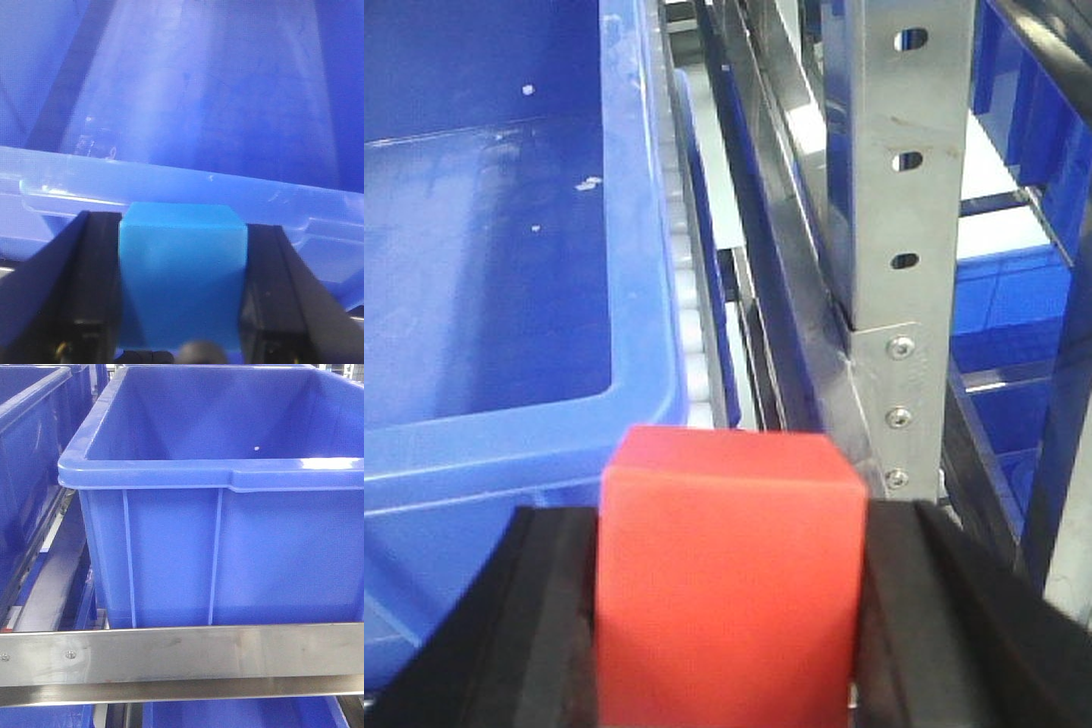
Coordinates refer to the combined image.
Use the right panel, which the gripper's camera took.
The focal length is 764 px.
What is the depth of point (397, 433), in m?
0.198
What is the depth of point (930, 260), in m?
0.357
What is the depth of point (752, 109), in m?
0.602
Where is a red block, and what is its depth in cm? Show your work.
Pixel: (730, 577)
Edges: (596, 575), (861, 586)
Apparent span = √((861 - 596)² + (586 - 575)²) = 265 px
Actual span ≈ 3.3 cm
Distance from the camera = focal length × actual span / apparent span = 764 × 3.3 / 265 = 9.5 cm
